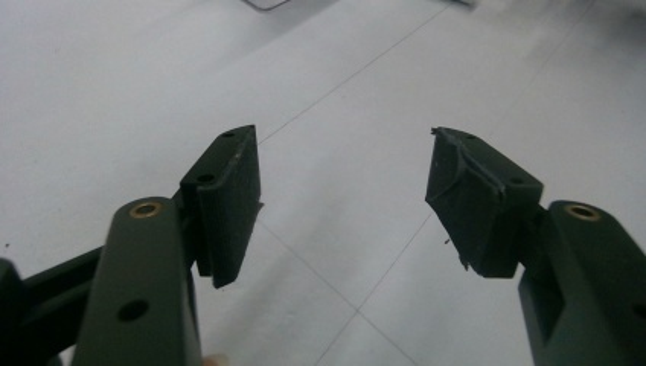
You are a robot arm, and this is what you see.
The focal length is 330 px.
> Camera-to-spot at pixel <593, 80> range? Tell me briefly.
253 millimetres.
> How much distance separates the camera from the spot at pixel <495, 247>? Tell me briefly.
Estimated at 82 millimetres.
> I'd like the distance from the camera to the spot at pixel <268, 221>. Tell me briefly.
I'd estimate 155 millimetres.
